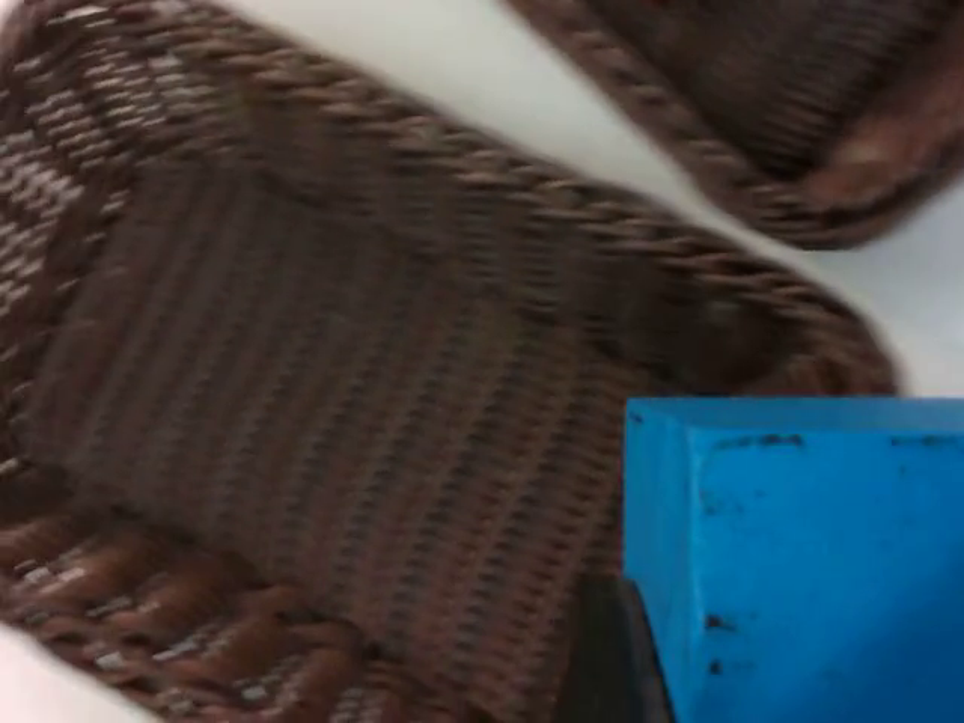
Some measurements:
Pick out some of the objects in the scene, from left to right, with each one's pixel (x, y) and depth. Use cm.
brown wicker basket: [315, 381]; 31.2 cm
brown wicker basket: [820, 124]; 31.0 cm

